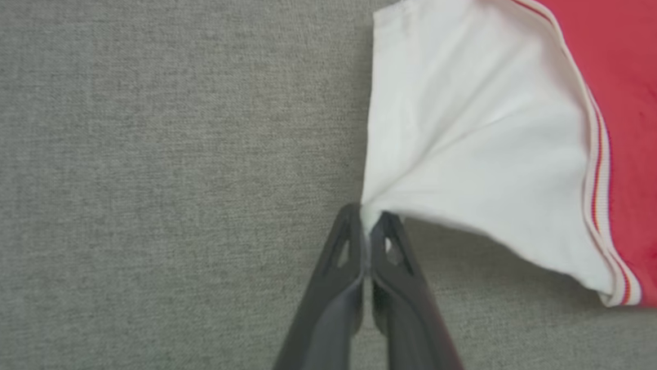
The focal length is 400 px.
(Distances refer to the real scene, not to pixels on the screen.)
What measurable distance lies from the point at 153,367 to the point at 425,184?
0.347 feet

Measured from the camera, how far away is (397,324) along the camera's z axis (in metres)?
0.071

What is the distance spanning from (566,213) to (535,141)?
1.24 inches

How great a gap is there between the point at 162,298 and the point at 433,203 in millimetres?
95

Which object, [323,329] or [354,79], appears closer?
[323,329]

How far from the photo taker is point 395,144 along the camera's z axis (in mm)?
142

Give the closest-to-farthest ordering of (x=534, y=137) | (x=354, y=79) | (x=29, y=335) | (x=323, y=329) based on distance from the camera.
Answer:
(x=323, y=329) → (x=29, y=335) → (x=534, y=137) → (x=354, y=79)

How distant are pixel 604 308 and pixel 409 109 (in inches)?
4.75

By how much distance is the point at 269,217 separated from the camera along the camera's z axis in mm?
149

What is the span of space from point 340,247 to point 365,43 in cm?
11.8

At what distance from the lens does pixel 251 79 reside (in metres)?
0.164

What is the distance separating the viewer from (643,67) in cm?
20.4

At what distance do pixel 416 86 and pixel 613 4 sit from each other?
0.159 metres

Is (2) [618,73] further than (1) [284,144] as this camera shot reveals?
Yes

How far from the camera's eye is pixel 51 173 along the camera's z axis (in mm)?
141

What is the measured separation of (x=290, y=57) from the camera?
170mm

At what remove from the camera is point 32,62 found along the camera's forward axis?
152mm

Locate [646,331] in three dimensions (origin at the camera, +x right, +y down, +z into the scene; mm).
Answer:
(139, 64, 162)

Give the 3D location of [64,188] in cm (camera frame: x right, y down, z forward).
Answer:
(-9.0, 0.1, 14.0)

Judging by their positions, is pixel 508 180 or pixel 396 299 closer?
pixel 396 299

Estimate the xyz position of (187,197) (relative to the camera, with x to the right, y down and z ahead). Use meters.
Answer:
(-0.050, 0.004, 0.146)

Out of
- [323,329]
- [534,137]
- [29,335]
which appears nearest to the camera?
[323,329]

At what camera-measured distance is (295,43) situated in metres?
0.173
